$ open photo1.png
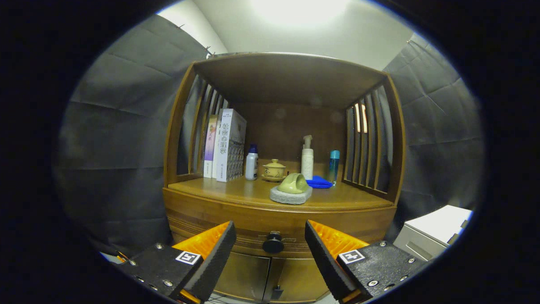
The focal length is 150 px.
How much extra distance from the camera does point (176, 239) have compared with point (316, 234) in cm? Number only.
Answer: 13.6
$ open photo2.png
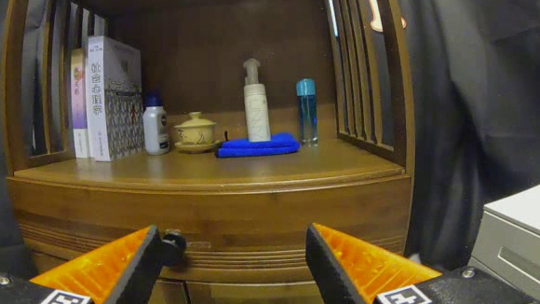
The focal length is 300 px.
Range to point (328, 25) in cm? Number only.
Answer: 62.7
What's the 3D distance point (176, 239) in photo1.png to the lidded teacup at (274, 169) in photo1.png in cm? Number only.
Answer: 38.0
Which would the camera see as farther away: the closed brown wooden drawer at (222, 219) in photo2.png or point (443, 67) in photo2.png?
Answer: point (443, 67) in photo2.png
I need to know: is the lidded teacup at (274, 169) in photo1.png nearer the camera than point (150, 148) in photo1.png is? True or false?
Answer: true
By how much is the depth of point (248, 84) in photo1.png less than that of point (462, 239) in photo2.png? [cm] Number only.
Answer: 58.9
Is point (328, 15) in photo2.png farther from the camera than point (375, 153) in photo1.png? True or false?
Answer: true
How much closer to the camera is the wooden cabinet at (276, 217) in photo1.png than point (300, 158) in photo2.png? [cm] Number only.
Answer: 23.2
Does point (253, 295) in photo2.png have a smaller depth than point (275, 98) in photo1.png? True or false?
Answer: true
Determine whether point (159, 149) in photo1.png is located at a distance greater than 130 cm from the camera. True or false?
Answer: false
